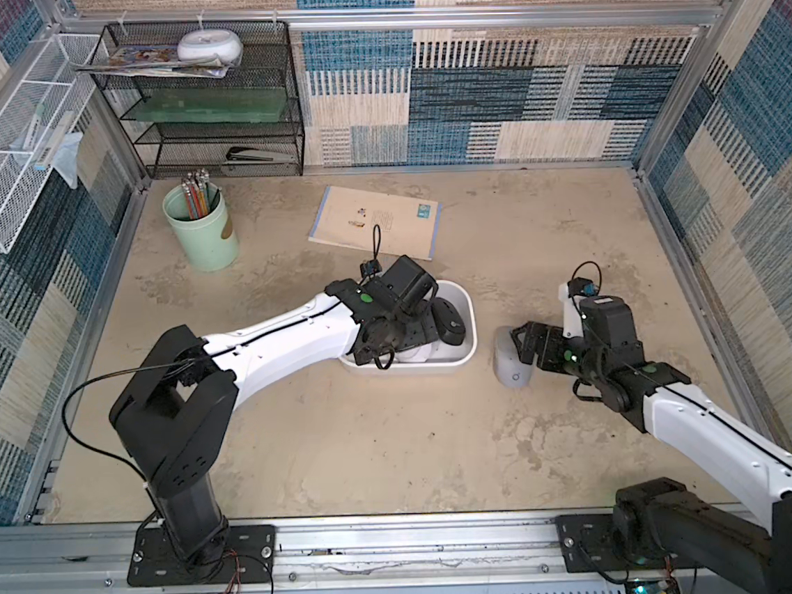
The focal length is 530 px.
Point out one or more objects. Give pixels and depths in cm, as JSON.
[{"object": "white oval device on shelf", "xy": [225, 46], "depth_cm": 89.5}, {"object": "black wire mesh shelf", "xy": [237, 126], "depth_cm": 116.3}, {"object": "coloured pencils bunch", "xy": [200, 196], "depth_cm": 97.5}, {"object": "magazine on shelf", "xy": [152, 60], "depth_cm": 93.4}, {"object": "mint green pencil cup", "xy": [210, 243], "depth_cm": 100.8}]
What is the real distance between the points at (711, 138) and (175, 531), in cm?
110.6
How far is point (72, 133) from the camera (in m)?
0.824
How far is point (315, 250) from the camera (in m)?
1.082
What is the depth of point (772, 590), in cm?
44.9
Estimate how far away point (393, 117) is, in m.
1.161
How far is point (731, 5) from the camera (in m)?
0.934
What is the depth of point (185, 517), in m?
0.576
